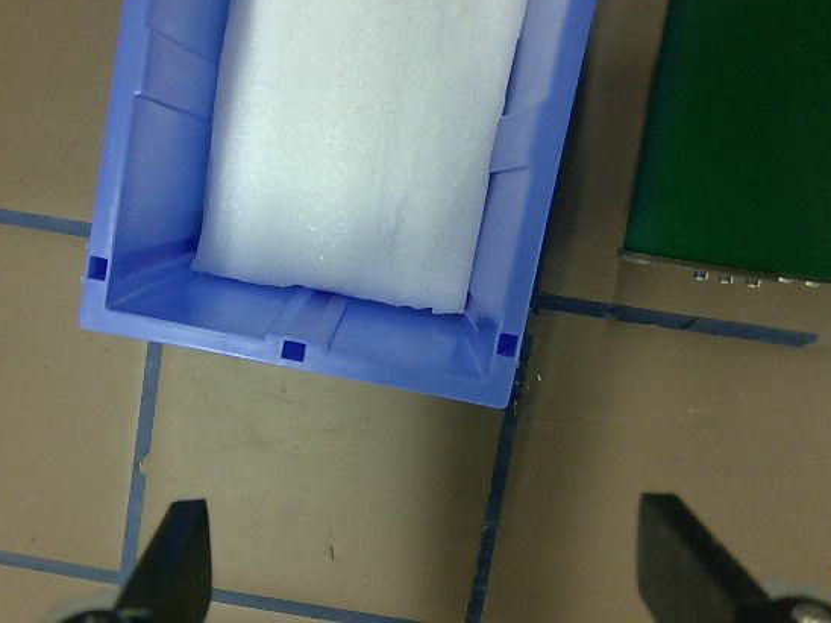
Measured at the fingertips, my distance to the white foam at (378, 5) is 0.321 m.
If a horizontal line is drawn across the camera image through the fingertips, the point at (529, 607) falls below it.
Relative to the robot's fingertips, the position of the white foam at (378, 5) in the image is higher.
